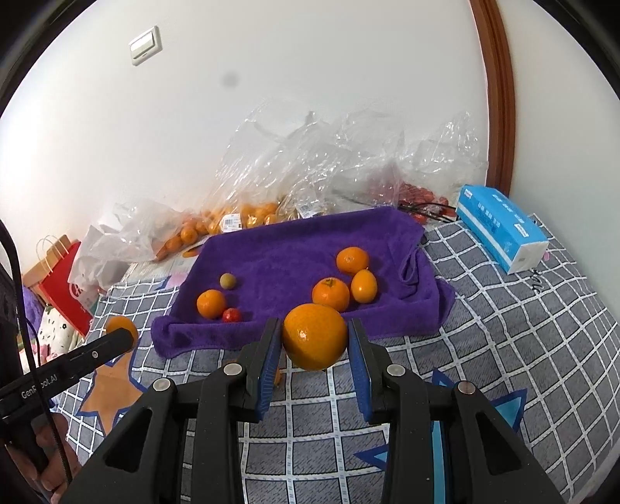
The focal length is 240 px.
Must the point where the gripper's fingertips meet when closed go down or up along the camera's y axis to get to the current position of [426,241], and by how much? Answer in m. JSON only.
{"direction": "up", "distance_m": 0.071}

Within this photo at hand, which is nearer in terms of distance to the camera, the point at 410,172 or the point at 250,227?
the point at 250,227

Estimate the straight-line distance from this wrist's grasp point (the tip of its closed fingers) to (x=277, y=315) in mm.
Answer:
165

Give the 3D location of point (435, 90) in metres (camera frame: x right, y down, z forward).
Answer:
(0.267, -0.383, 0.371)

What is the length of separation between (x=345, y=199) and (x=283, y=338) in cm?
33.7

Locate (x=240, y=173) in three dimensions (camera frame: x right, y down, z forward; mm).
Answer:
(-145, -179, 430)

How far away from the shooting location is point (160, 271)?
0.42 metres

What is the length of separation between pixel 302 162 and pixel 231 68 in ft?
0.89

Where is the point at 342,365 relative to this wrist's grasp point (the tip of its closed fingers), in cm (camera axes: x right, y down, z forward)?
(2.8, 6.5, 9.6)

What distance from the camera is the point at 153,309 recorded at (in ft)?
1.10

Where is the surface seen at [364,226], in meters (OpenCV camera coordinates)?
(0.082, -0.063, 0.385)

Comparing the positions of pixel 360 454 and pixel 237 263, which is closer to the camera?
pixel 360 454

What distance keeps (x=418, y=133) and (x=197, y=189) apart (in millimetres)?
530

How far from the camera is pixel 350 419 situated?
0.18 metres

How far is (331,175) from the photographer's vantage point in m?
0.38

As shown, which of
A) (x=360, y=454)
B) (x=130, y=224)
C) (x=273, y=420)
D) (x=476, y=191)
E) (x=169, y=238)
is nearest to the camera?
(x=360, y=454)

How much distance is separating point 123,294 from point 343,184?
19.02 inches

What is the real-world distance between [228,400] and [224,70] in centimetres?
55.3

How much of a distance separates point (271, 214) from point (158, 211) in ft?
0.78

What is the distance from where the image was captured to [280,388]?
0.21 meters

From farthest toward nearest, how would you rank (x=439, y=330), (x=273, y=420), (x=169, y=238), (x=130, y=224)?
(x=169, y=238)
(x=130, y=224)
(x=439, y=330)
(x=273, y=420)

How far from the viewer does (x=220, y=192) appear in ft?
1.47

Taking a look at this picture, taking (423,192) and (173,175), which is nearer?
(423,192)

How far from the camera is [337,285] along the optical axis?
260 mm

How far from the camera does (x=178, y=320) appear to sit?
266 millimetres

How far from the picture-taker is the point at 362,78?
0.37m

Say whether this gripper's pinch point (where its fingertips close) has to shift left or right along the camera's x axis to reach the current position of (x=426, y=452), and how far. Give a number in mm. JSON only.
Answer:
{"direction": "right", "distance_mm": 26}
